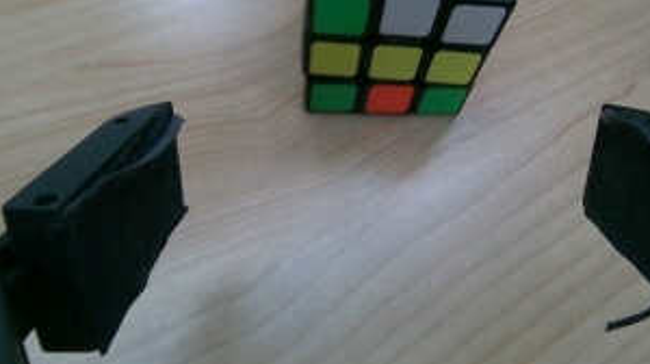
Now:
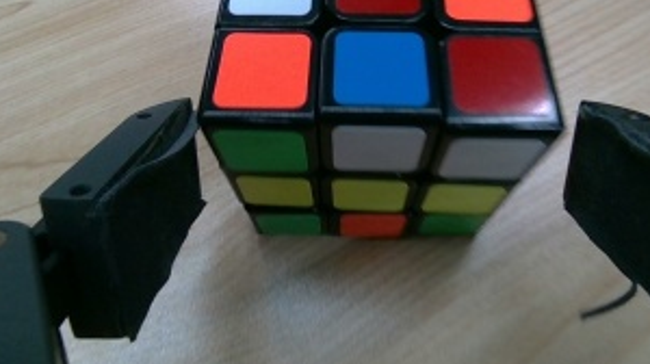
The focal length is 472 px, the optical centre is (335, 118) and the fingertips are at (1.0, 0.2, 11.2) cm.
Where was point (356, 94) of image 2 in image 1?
out of view
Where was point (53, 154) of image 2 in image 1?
[145, 58]
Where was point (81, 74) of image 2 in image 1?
[159, 7]
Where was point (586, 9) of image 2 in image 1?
out of view
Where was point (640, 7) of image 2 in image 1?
out of view
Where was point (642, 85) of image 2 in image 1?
[565, 34]
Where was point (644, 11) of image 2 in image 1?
out of view
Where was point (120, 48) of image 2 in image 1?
out of view
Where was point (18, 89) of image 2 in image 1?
[110, 15]
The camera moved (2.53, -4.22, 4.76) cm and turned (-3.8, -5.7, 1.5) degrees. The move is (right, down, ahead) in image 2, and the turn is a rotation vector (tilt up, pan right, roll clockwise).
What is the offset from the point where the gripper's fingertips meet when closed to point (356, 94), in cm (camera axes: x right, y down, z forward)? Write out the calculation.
In image 1: out of view, so can't triangulate
Depth by eye ≈ 6.5 cm
Right of the camera = (x − centre x) × depth ÷ focal length = (356 − 335) × 6.5 ÷ 472 = 0.3 cm
Down from the camera = (y − centre y) × depth ÷ focal length = (94 − 118) × 6.5 ÷ 472 = -0.3 cm
Offset = (right, down, depth) − fingertips = (0.3, -0.3, 6.5) − (1.0, 0.2, 11.2) = (-0.7, -0.5, -4.7) cm
Between the fingers? no
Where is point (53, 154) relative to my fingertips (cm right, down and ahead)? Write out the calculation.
In image 1: (145, 58)
Lens distortion: small
With the camera's turn undone = (145, 58) rotated by (3.8, 5.7, -1.5) degrees = (194, 33)
Disparity in x = 194 − 53 = 141 px
Pixels from centre = 194 − 335 = -141 px
Depth = (focal length × move right − pixels from centre × move ahead) ÷ disparity = (472 × 2.53 − (-141) × 4.76) ÷ 141 = (1194.16 − (-671.16)) ÷ 141 = 1865.32 ÷ 141 = 13.2 cm
Right of the camera = (x − centre x) × depth ÷ focal length = (53 − 335) × 13.2 ÷ 472 = -7.9 cm
Down from the camera = (y − centre y) × depth ÷ focal length = (154 − 118) × 13.2 ÷ 472 = 1.0 cm
Offset = (right, down, depth) − fingertips = (-7.9, 1.0, 13.2) − (1.0, 0.2, 11.2) = (-8.9, 0.8, 2.0) cm
Between the fingers? no
